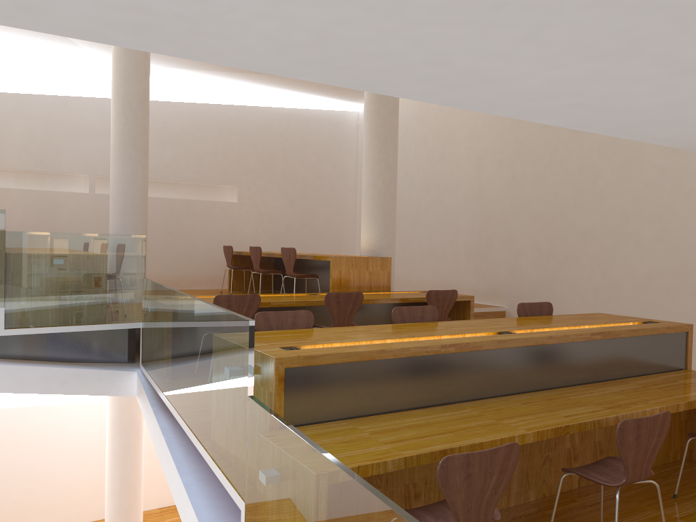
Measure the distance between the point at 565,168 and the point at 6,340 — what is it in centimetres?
588

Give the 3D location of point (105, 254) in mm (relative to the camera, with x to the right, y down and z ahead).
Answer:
(-2072, -55, 5154)

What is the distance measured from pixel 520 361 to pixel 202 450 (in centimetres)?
181

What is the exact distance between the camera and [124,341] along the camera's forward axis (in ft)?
18.1

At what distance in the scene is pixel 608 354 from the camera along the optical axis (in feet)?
12.3

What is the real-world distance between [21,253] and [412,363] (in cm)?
348

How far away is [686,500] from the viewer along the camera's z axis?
3436mm

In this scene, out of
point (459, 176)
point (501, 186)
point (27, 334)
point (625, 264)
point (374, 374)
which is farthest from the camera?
point (459, 176)

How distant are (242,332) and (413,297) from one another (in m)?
3.53

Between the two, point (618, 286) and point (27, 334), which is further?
point (618, 286)

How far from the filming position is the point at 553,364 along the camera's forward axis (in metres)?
3.50

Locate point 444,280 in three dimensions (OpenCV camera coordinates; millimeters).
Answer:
(1394, 279, 8673)

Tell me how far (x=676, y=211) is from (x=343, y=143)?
6.01 metres

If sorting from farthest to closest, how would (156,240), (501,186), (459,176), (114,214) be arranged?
1. (156,240)
2. (459,176)
3. (501,186)
4. (114,214)

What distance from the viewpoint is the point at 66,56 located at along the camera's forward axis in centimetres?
827

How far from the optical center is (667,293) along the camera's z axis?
19.2 feet

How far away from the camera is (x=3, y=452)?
8051 mm

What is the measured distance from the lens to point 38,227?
8.18 meters

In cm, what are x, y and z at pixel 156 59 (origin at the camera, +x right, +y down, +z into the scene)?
(-264, -278, 831)

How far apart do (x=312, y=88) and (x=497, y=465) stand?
8.22 meters

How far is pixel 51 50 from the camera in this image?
807cm

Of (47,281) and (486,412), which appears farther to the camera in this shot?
(47,281)

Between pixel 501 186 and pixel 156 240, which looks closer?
pixel 501 186
